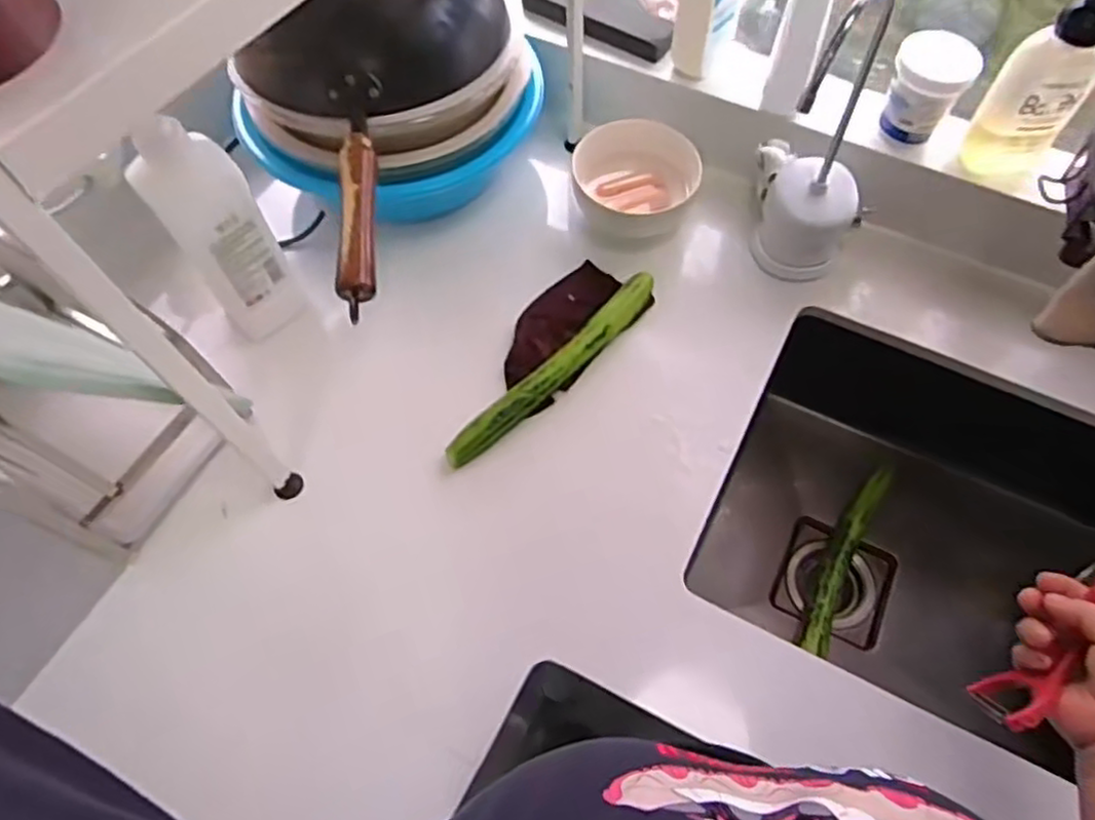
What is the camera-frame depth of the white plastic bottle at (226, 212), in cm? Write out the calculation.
Edge pixels: (142, 121), (291, 319)
True span parallel to the image plane ≈ 24.0 cm
Span in the image = √((291 - 142)² + (319 - 121)²) = 248 px
Focal length ≈ 700 px
Distance from the camera = focal length · true span / span in the image = 700 · 24.0 / 248 = 67.7 cm
